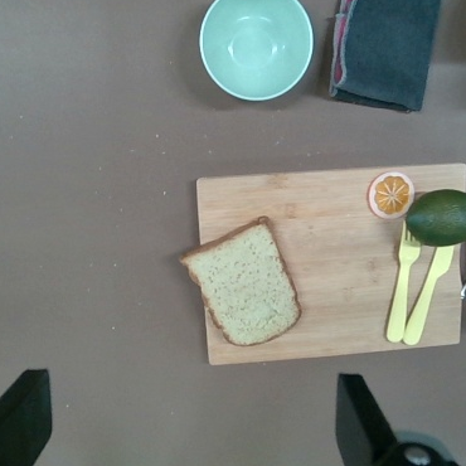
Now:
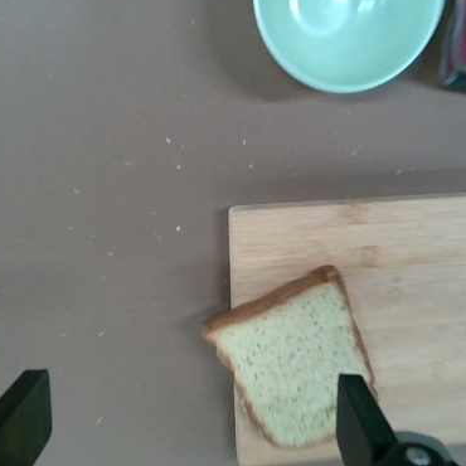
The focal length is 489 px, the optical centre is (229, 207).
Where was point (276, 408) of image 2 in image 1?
[230, 314]
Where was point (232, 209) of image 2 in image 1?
[198, 179]
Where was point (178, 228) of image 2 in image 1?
[164, 193]
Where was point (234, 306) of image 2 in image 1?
[202, 244]
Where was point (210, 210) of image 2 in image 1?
[185, 181]
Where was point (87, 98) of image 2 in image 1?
[107, 110]
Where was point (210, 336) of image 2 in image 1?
[184, 261]
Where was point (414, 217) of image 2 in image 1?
[319, 183]
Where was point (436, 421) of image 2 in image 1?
[349, 333]
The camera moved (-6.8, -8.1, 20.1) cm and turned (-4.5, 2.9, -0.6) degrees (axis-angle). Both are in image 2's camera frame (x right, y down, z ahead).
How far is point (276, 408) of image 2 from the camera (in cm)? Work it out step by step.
Same point in image 1: (230, 314)
Lens distortion: small
Corrected for the turn = (230, 314) rotated by (4.5, -2.9, 0.6) degrees = (204, 274)
Shift in y = 274 − 408 = -134 px
Pixels from centre = 274 − 207 = 67 px
Depth = (focal length × move down − pixels from centre × move ahead) / shift = (489 × (-8.1) − 67 × 20.1) / (-134) = (-3960.9 − 1346.7) / (-134) = -5307.6 / (-134) = 39.6 cm
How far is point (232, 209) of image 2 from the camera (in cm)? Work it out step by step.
Same point in image 1: (198, 179)
Lens distortion: small
Corrected for the turn = (198, 179) rotated by (4.5, -2.9, 0.6) degrees = (173, 140)
Shift in y = 140 − 209 = -69 px
Pixels from centre = 140 − 207 = -67 px
Depth = (focal length × move down − pixels from centre × move ahead) / shift = (489 × (-8.1) − (-67) × 20.1) / (-69) = (-3960.9 − (-1346.7)) / (-69) = -2614.2 / (-69) = 37.9 cm
